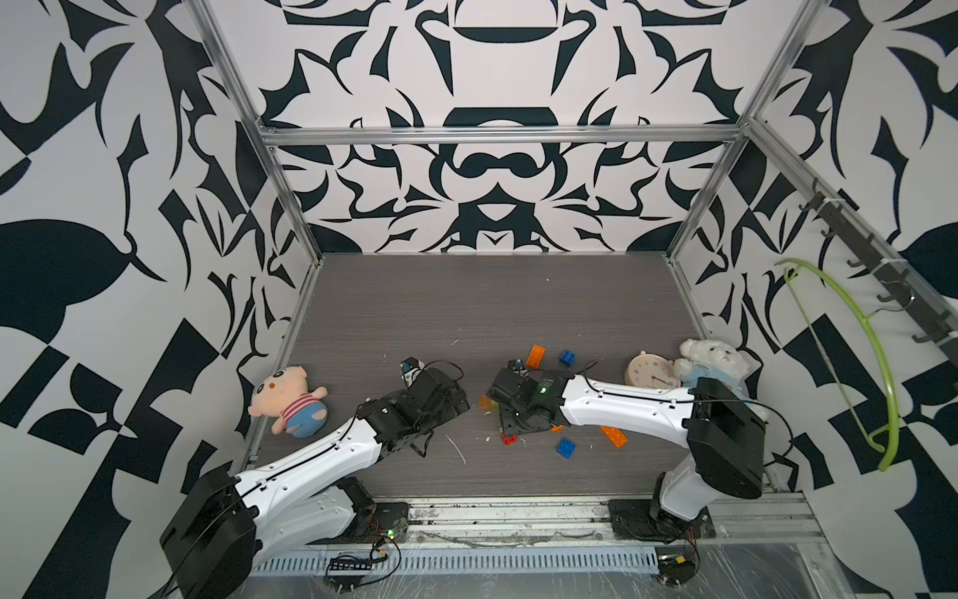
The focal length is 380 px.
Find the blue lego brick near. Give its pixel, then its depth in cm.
(566, 447), 83.1 cm
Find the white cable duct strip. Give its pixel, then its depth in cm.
(558, 560), 71.9 cm
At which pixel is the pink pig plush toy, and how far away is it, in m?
(299, 410), 0.822 m
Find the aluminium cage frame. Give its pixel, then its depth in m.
(769, 518), 0.774 m
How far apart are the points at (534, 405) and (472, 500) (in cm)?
32.9
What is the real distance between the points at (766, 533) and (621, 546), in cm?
28.9
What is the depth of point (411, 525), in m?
0.76
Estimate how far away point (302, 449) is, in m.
0.50
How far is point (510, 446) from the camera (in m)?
0.85
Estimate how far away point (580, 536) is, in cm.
73.9
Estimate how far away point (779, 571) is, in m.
0.71
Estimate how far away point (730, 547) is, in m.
0.73
